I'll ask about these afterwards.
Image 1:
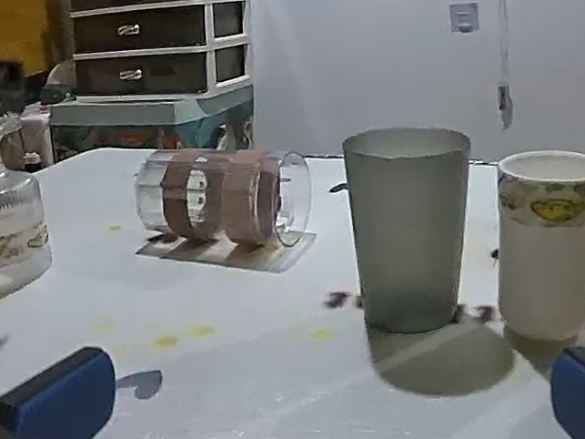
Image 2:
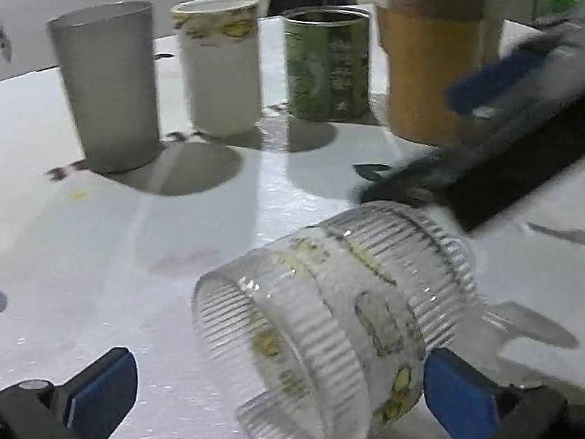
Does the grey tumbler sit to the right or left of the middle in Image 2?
left
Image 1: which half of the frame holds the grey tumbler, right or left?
right
